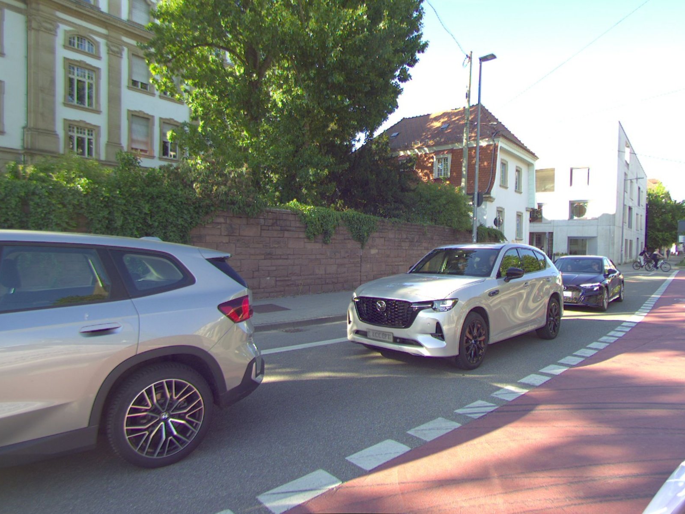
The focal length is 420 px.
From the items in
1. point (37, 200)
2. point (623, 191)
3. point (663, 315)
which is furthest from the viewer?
point (623, 191)

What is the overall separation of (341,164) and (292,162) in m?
1.73

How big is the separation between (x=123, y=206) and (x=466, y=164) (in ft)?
61.6

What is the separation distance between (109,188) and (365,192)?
35.0 ft

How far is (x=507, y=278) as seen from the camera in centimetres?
629

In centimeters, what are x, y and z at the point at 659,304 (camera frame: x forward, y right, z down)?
(1167, 890, 128)

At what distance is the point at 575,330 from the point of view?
808 centimetres

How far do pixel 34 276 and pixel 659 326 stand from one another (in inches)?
399

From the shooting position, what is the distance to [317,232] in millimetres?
12747

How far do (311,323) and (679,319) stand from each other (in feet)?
26.7

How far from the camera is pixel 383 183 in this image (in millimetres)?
18366

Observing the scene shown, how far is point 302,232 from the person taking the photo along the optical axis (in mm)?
12445

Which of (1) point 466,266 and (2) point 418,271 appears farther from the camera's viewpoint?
(1) point 466,266

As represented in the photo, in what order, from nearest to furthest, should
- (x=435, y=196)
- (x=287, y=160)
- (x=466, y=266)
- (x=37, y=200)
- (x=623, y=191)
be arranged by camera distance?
(x=466, y=266)
(x=37, y=200)
(x=287, y=160)
(x=435, y=196)
(x=623, y=191)

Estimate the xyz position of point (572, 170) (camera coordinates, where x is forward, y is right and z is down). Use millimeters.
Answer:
(42814, 23580, -8502)

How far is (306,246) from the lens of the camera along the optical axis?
12.6 meters

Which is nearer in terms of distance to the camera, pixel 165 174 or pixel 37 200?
pixel 37 200

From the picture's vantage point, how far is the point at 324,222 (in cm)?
1299

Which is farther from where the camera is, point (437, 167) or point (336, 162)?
point (437, 167)

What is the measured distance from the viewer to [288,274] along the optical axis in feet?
40.1

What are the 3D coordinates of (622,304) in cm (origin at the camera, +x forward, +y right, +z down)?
(1161, 779, 128)

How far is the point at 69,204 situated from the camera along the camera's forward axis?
864 centimetres

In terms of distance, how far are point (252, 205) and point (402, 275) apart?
5846 mm
